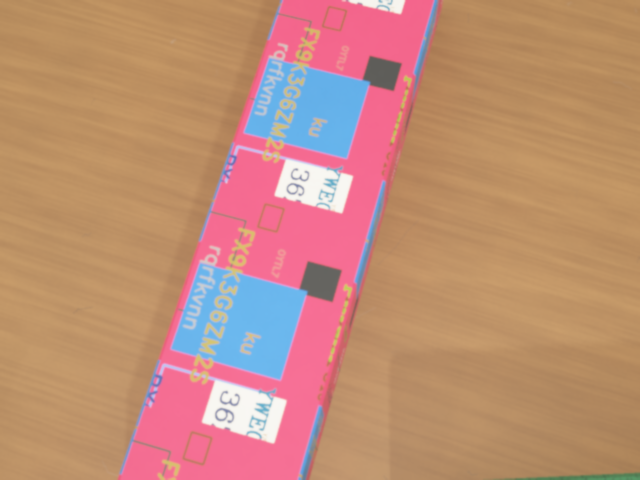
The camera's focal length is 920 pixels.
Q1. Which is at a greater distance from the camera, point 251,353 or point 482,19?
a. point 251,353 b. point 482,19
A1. b.

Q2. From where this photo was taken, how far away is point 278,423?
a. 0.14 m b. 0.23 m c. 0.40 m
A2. b.

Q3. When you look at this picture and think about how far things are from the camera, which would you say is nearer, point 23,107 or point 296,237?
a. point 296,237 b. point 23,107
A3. a.

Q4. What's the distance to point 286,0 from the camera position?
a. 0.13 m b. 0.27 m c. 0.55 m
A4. b.

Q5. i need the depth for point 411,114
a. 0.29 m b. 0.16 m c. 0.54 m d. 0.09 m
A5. a.

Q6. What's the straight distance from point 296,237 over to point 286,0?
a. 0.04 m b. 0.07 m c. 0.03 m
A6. b.

